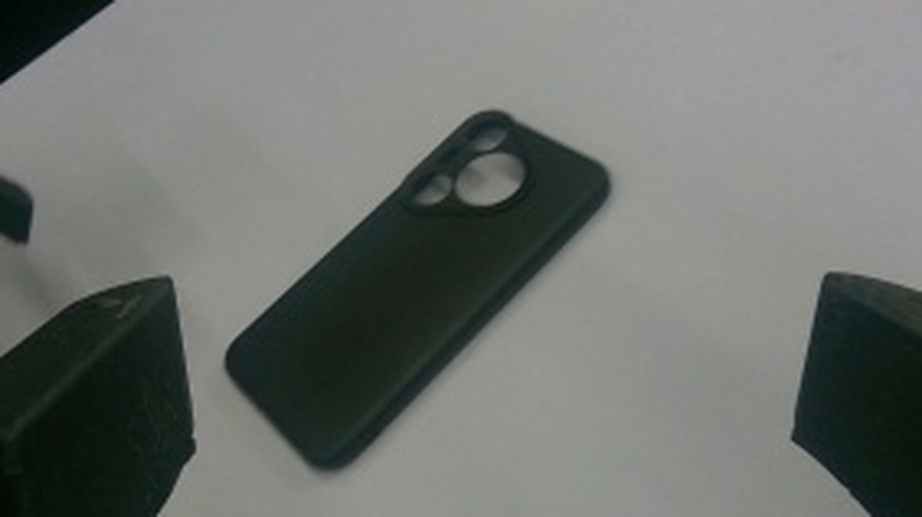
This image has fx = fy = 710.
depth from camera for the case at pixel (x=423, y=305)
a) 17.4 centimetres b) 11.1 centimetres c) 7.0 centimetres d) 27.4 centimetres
d)
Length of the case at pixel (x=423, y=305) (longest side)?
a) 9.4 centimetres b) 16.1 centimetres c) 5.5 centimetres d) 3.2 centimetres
b)
